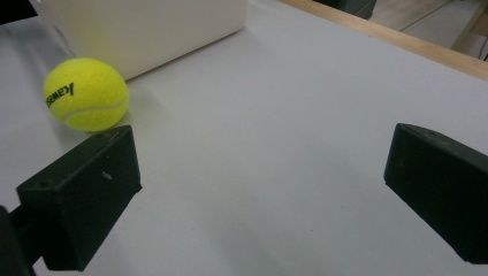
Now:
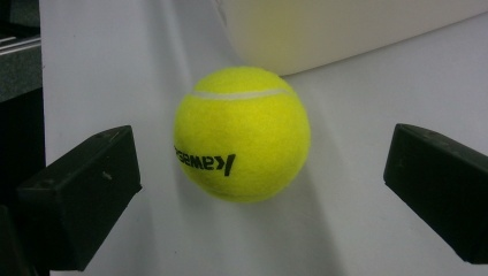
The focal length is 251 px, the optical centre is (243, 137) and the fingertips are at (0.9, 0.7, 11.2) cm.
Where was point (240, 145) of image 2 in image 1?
[75, 78]
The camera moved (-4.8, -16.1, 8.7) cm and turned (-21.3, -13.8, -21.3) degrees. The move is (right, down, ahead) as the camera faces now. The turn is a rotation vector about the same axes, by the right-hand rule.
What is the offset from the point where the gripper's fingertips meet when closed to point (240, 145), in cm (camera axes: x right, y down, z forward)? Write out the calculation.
In image 1: (75, 78)
Lens distortion: small
Without the rotation = (75, 78) rotated by (21.3, 13.8, 21.3) degrees = (178, -75)
Parallax in y = -75 − 145 = -220 px
Pixels from centre = -75 − 137 = -212 px
Depth = (focal length × move down − pixels from centre × move ahead) ÷ parallax = (251 × (-16.1) − (-212) × 8.7) ÷ (-220) = (-4041.1 − (-1844.4)) ÷ (-220) = -2196.7 ÷ (-220) = 10.0 cm
Right of the camera = (x − centre x) × depth ÷ focal length = (240 − 243) × 10.0 ÷ 251 = -0.1 cm
Down from the camera = (y − centre y) × depth ÷ focal length = (145 − 137) × 10.0 ÷ 251 = 0.3 cm
From the fingertips = (right, down, depth) − fingertips = (-0.1, 0.3, 10.0) − (0.9, 0.7, 11.2) = (-1.0, -0.4, -1.2) cm
Between the fingers? yes
